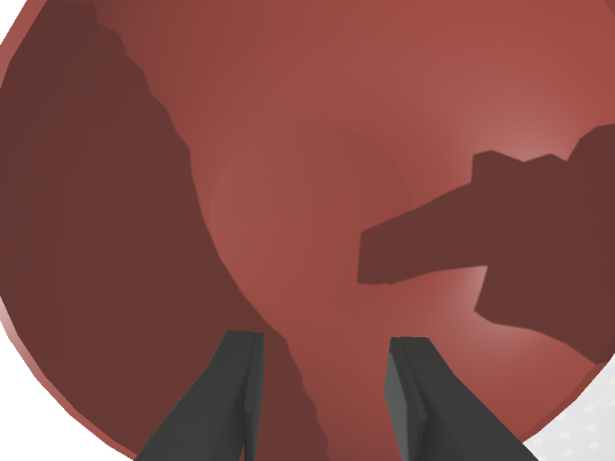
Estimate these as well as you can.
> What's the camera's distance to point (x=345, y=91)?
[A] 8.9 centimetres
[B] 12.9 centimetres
[B] 12.9 centimetres
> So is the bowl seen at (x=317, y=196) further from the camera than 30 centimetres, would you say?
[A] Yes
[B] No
[B] No
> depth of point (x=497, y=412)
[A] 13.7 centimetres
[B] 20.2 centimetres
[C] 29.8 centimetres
[A] 13.7 centimetres
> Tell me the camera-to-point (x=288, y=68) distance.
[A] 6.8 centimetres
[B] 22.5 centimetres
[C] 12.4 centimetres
[C] 12.4 centimetres
